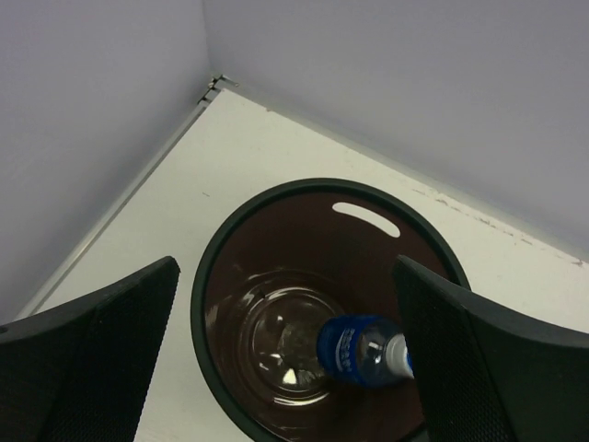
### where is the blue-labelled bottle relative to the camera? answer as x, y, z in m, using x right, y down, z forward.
(0.048, 0.101, 0.290)

